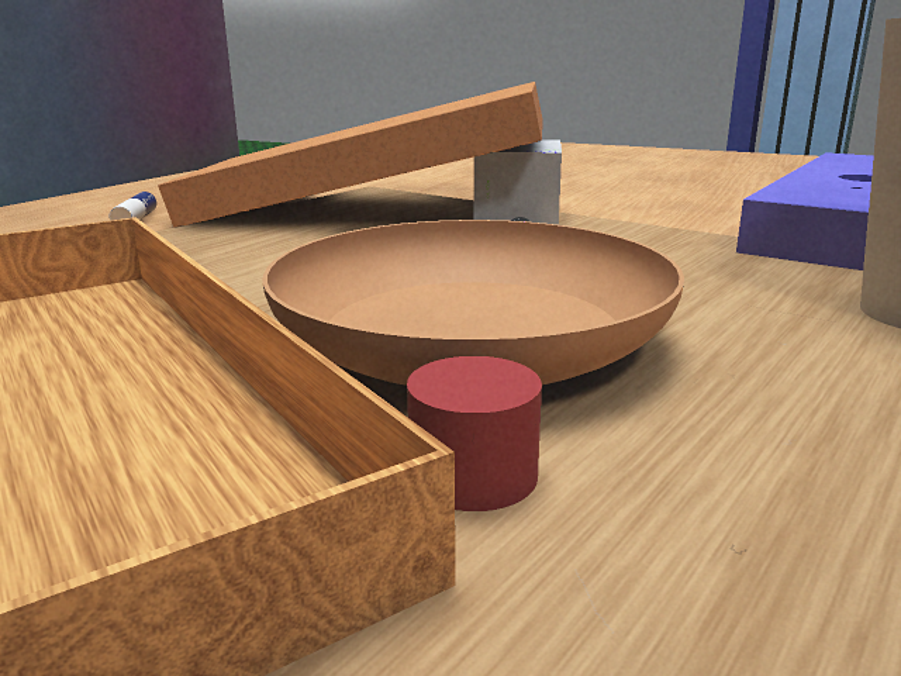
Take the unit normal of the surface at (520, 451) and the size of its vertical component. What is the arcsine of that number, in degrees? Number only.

0

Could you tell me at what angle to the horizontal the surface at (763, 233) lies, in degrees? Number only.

90

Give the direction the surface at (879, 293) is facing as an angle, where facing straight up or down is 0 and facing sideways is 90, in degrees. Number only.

85

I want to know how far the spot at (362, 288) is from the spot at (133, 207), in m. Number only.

0.228

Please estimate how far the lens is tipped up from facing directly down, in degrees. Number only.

68

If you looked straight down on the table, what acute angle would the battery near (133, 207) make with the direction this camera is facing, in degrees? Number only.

4

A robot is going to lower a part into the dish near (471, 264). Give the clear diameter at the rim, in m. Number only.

0.146

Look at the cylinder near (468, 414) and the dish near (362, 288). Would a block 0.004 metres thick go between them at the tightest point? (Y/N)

Y

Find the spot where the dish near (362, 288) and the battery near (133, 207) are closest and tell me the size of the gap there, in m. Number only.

0.207

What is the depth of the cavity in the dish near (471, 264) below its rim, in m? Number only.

0.024

